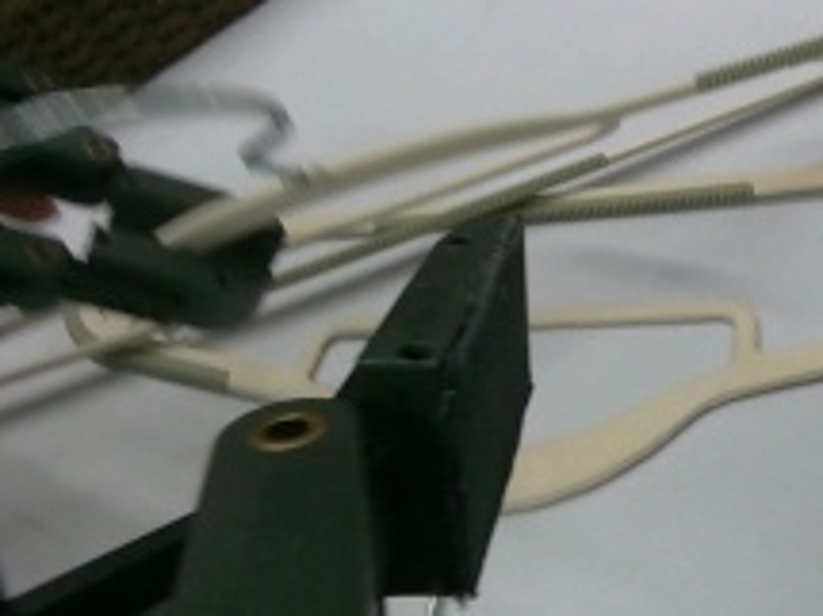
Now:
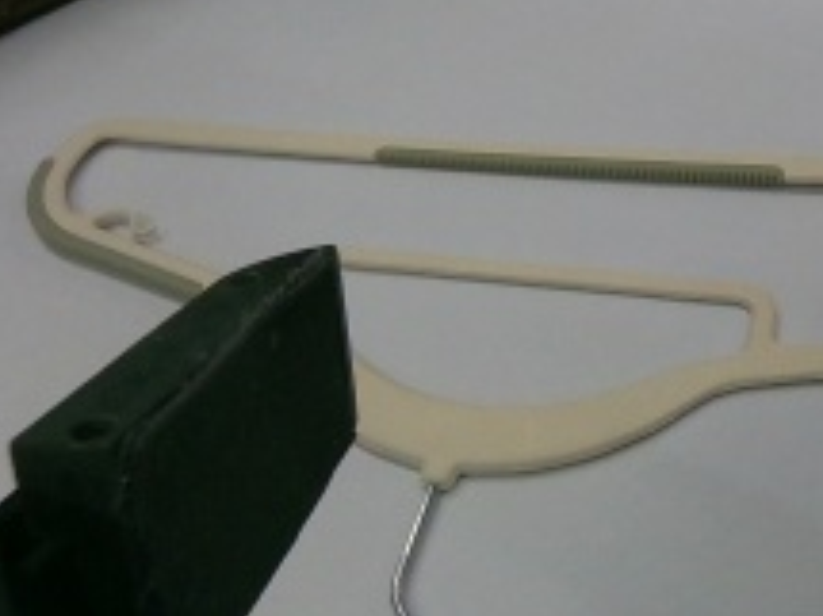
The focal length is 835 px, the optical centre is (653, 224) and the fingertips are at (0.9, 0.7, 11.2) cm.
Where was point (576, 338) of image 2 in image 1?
[574, 373]
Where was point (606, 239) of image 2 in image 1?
[594, 275]
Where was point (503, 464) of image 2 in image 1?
[519, 501]
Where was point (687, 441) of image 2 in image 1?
[684, 455]
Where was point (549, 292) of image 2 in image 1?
[545, 334]
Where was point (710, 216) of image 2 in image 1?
[689, 239]
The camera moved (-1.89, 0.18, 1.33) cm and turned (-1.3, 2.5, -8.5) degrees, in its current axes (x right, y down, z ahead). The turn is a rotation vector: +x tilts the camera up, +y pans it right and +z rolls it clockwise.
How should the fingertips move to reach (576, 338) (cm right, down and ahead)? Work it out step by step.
Match in image 1: (574, 373)
Lens distortion: small
With the camera's turn undone = (574, 373) rotated by (1.3, -2.5, 8.5) degrees = (518, 338)
Shift in x = 518 - 576 = -58 px
Pixels from centre = 518 - 653 = -135 px
Depth = (focal length · move right - pixels from centre · move ahead) / shift = (835 · (-1.89) - (-135) · 1.33) / (-58) = (-1578.15 - (-179.55)) / (-58) = -1398.6 / (-58) = 24.1 cm
Right of the camera = (x - centre x) · depth / focal length = (576 - 653) · 24.1 / 835 = -2.2 cm
Down from the camera = (y - centre y) · depth / focal length = (338 - 224) · 24.1 / 835 = 3.3 cm
From the fingertips = (right, down, depth) - fingertips = (-2.2, 3.3, 24.1) - (0.9, 0.7, 11.2) = (-3.1, 2.6, 12.9) cm
Is that point where the fingertips would close? no
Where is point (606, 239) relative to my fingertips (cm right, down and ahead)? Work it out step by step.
Match in image 1: (594, 275)
Lens distortion: small
With the camera's turn undone = (594, 275) rotated by (1.3, -2.5, 8.5) degrees = (552, 244)
Shift in x = 552 - 606 = -54 px
Pixels from centre = 552 - 653 = -101 px
Depth = (focal length · move right - pixels from centre · move ahead) / shift = (835 · (-1.89) - (-101) · 1.33) / (-54) = (-1578.15 - (-134.33)) / (-54) = -1443.82 / (-54) = 26.7 cm
Right of the camera = (x - centre x) · depth / focal length = (606 - 653) · 26.7 / 835 = -1.5 cm
Down from the camera = (y - centre y) · depth / focal length = (239 - 224) · 26.7 / 835 = 0.5 cm
From the fingertips = (right, down, depth) - fingertips = (-1.5, 0.5, 26.7) - (0.9, 0.7, 11.2) = (-2.4, -0.2, 15.5) cm
Is that point where the fingertips would close? no
